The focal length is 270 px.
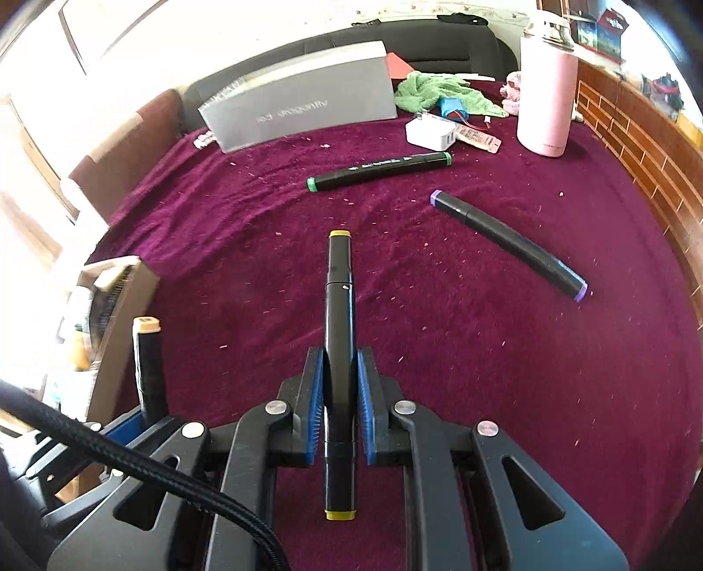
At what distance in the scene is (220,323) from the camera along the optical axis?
0.661ft

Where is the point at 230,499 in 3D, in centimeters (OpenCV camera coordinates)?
(-2.4, 4.6, 4.2)

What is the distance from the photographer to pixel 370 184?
0.805 feet

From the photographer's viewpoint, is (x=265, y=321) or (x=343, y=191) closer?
(x=265, y=321)

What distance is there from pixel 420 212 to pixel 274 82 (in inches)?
10.41

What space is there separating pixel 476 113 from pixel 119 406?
55.0 centimetres

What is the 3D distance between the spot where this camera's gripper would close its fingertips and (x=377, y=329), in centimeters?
4.7

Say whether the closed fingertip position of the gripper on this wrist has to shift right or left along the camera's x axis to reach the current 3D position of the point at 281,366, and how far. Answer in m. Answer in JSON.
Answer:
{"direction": "left", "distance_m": 0.038}

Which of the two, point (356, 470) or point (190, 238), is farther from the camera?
point (190, 238)

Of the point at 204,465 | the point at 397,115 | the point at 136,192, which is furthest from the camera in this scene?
the point at 136,192

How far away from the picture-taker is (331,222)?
0.753 ft

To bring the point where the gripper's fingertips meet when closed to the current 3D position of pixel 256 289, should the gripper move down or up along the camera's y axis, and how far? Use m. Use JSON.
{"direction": "up", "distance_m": 0.036}

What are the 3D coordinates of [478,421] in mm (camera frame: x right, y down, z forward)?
(78, 74, 123)

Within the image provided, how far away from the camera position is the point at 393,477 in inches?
4.65

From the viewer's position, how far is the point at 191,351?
0.194m

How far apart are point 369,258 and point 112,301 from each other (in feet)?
0.879

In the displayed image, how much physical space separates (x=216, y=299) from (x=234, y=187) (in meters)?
0.171

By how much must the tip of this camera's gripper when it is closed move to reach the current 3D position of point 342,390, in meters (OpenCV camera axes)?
(0.001, 0.005, -0.023)

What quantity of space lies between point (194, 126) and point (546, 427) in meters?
1.768

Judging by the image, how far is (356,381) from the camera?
0.109 m

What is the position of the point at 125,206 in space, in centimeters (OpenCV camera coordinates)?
(-43.0, -16.7, 40.5)

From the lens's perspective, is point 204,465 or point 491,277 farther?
point 491,277

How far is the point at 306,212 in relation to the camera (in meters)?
0.245

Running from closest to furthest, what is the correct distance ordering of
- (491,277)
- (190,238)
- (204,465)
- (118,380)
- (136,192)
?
(204,465) → (491,277) → (118,380) → (190,238) → (136,192)

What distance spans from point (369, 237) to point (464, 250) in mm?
75

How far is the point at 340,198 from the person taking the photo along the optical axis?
244 millimetres

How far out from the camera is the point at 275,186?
0.284m
